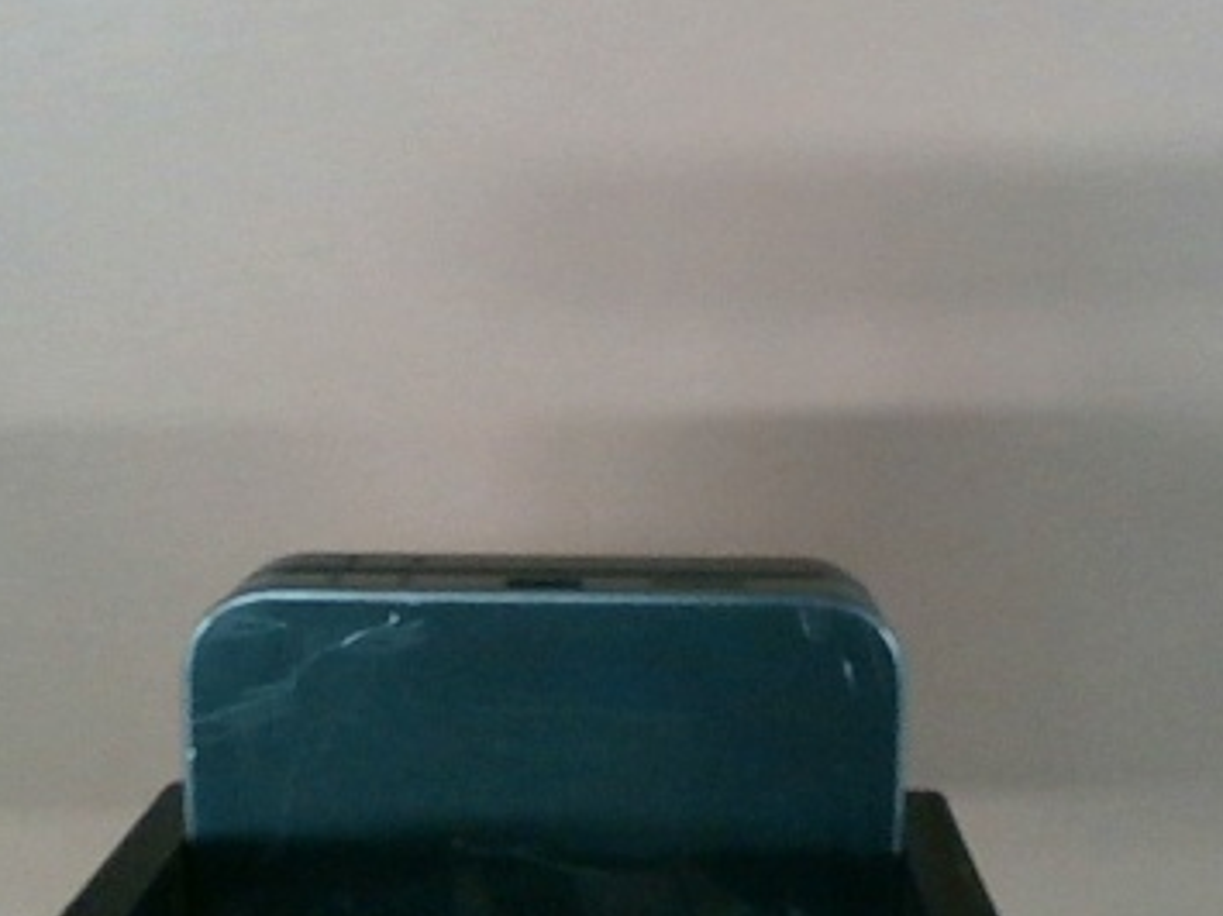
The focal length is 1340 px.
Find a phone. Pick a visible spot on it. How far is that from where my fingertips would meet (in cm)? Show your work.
Where the fingertips would meet: at (565, 841), depth ≈ 16.4 cm
Phone: at (549, 824), depth ≈ 13.9 cm
Ahead = object depth − fingertip depth = 13.9 − 16.4 = -2.5 cm
Right of the fingertips ≈ 0.0 cm
Down from the fingertips ≈ -1.1 cm
Straight-line distance = √(ahead² + right² + down²) = √((-2.5)² + 0.0² + (-1.1)²) = 2.7 cm
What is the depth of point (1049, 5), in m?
0.266
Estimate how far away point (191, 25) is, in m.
0.263
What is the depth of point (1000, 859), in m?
0.309
